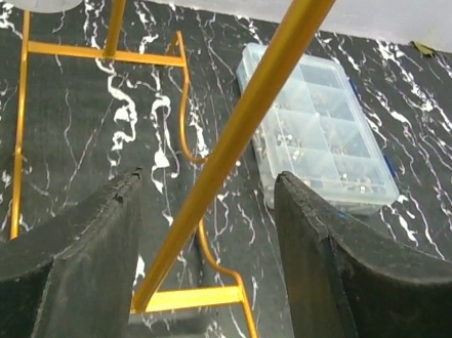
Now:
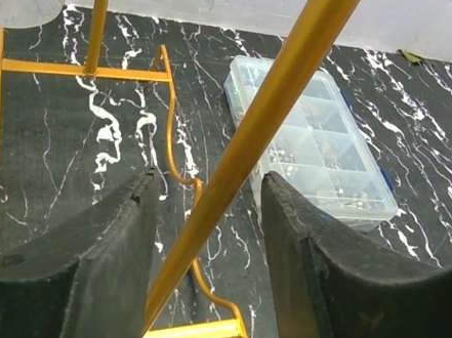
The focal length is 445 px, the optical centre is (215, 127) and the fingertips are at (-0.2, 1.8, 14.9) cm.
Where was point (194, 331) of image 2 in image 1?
[199, 294]
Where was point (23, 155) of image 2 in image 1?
[45, 131]
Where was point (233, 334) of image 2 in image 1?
[235, 299]
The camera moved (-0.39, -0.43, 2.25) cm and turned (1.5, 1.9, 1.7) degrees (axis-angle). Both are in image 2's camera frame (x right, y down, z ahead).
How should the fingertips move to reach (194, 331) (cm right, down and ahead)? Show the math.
In image 1: (199, 294)
Lens distortion: small
Without the rotation = (199, 294) rotated by (-1.5, -1.9, -1.7) degrees = (189, 308)
Disparity in y = 308 - 331 = -23 px
Pixels from centre = 308 - 127 = 181 px
Depth = (focal length * move down - pixels from centre * move ahead) / disparity = (445 * (-0.43) - 181 * 2.25) / (-23) = (-191.35 - 407.25) / (-23) = -598.6 / (-23) = 26.0 cm
Right of the camera = (x - centre x) * depth / focal length = (194 - 215) * 26.0 / 445 = -1.2 cm
Down from the camera = (y - centre y) * depth / focal length = (331 - 127) * 26.0 / 445 = 11.9 cm
From the fingertips = (right, down, depth) - fingertips = (-1.2, 11.9, 26.0) - (-0.2, 1.8, 14.9) = (-1.0, 10.1, 11.1) cm
Would closing now pinch that exact spot? no
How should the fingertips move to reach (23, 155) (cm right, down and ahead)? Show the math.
In image 1: (45, 131)
Lens distortion: small
Without the rotation = (45, 131) rotated by (-1.5, -1.9, -1.7) degrees = (28, 148)
Disparity in y = 148 - 155 = -7 px, too small to triangulate
Estimated depth: about 36.4 cm
Right of the camera: about -15.9 cm
Down from the camera: about 2.3 cm
From the fingertips = (right, down, depth) - fingertips = (-15.9, 2.3, 36.4) - (-0.2, 1.8, 14.9) = (-15.7, 0.5, 21.5) cm
Would closing now pinch that exact spot? no
